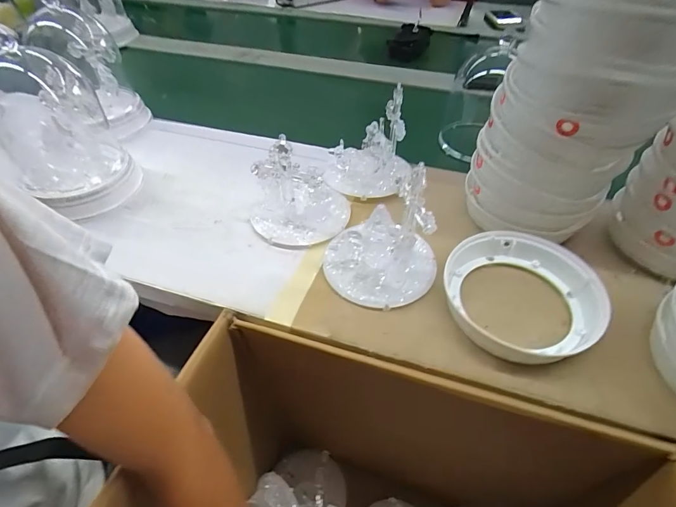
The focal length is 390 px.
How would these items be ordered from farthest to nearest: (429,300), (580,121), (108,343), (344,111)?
1. (344,111)
2. (429,300)
3. (580,121)
4. (108,343)

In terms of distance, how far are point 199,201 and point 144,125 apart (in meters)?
0.256

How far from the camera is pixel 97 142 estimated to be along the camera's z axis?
0.567m

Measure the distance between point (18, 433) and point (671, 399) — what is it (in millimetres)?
631

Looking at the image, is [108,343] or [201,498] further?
[201,498]

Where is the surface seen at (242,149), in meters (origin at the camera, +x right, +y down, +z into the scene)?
(-0.156, -0.169, 0.635)

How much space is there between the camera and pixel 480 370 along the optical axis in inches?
14.77

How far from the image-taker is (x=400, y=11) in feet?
3.849

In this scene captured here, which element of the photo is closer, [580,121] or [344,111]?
[580,121]

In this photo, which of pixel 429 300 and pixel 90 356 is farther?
pixel 429 300

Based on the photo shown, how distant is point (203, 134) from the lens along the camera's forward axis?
2.216ft

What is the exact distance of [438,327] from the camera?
40.6cm

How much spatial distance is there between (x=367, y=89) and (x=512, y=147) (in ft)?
1.597

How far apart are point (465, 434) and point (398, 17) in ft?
3.661

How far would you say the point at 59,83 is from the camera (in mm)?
483

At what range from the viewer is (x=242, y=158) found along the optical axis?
2.026 feet

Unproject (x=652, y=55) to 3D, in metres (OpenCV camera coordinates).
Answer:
(0.249, -0.156, 0.307)

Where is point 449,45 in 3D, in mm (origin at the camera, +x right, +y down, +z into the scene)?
(284, -530, 992)

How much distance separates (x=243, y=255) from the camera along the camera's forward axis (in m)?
0.487

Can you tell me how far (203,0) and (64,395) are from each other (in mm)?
1291

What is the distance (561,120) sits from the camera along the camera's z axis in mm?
365

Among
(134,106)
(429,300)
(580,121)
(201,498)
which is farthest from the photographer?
(134,106)

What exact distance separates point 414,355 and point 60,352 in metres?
0.290
